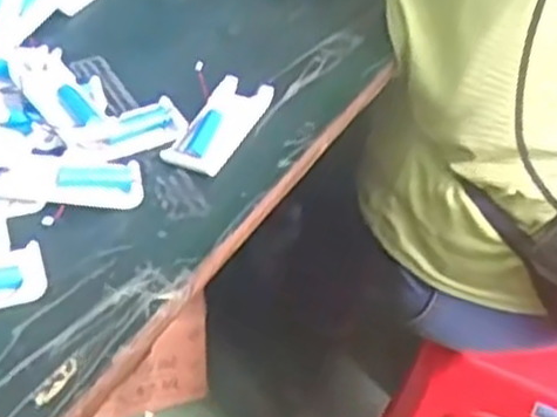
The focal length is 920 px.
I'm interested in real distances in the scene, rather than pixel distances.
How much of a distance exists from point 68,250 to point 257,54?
299 millimetres

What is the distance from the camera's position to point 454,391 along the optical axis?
90.0 cm

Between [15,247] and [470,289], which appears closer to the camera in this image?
[15,247]

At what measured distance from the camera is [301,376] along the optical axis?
55.15 inches

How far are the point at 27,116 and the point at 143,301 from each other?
0.17 meters

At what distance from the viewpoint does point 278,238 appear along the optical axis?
1.54m

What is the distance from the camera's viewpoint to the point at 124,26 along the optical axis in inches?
30.44

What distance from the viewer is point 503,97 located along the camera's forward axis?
0.68 m

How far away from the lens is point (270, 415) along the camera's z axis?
140.4cm

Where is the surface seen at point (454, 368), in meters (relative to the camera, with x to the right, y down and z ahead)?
(0.167, 0.153, 0.888)

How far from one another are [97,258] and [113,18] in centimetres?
30.7

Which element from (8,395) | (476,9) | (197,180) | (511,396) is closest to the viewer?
(8,395)

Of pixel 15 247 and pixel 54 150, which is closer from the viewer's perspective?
pixel 15 247

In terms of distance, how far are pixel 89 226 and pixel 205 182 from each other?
8.5 cm

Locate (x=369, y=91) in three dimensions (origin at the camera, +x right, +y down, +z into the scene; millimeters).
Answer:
(70, -90, 721)

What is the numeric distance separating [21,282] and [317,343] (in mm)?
904

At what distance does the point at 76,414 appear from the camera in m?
0.47

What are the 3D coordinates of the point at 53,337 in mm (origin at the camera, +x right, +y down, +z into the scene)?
(-127, 73, 508)

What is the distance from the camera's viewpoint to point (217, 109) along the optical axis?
25.47 inches

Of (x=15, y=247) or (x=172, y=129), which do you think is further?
(x=172, y=129)

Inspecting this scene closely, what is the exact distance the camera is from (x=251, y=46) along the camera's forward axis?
77.3 cm

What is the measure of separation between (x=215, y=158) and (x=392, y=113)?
215 mm

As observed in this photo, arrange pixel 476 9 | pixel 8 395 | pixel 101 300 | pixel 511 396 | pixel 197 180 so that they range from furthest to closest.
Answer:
pixel 511 396 > pixel 476 9 > pixel 197 180 > pixel 101 300 > pixel 8 395
